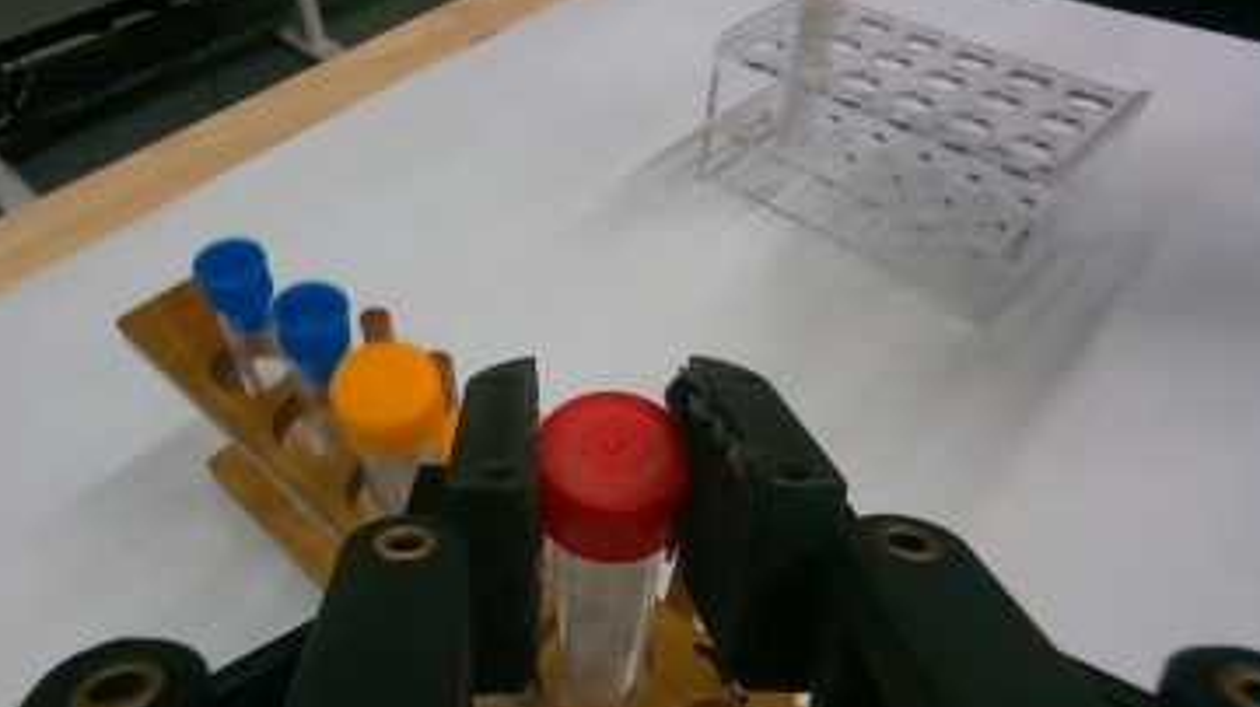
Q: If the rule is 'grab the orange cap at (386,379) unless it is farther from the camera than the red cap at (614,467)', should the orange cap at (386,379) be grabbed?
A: No
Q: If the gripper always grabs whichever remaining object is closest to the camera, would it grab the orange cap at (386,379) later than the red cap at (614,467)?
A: Yes
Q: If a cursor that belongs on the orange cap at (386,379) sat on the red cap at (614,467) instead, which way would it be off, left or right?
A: Right
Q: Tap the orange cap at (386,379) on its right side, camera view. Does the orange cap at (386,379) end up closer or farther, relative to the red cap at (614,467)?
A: Farther
